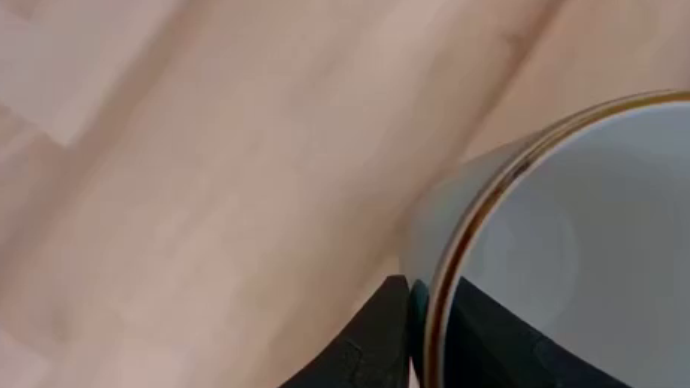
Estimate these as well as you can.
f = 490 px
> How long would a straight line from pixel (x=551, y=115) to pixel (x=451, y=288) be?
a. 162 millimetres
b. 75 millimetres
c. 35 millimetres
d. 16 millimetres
a. 162 millimetres
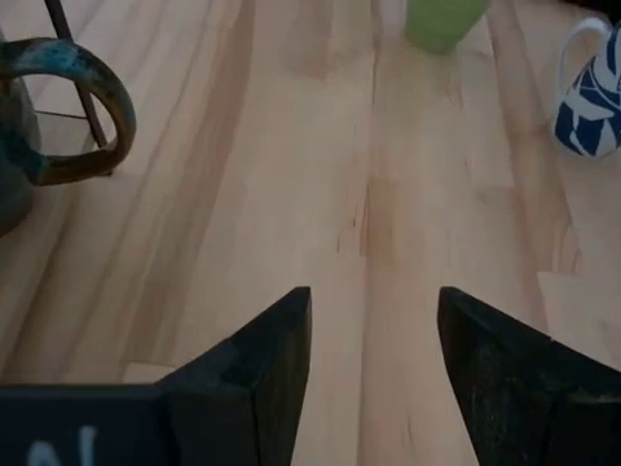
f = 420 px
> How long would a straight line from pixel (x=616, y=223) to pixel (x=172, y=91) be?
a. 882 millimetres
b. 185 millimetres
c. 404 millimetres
c. 404 millimetres
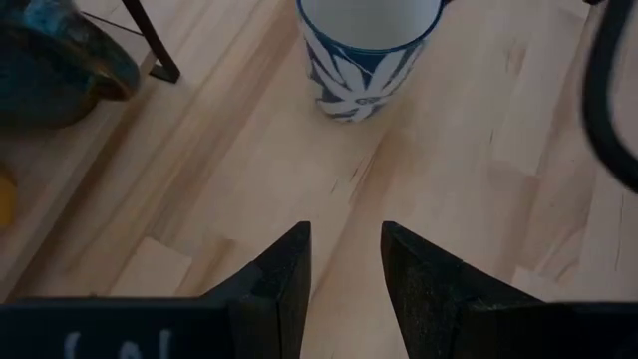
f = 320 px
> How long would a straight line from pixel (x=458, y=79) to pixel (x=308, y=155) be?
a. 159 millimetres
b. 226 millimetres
a. 159 millimetres
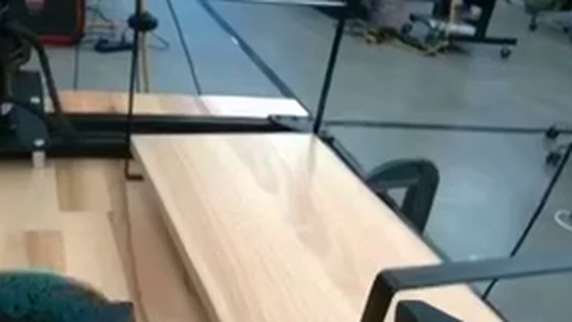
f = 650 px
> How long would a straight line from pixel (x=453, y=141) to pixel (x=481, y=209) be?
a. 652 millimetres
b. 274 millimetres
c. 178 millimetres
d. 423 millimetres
a. 652 millimetres
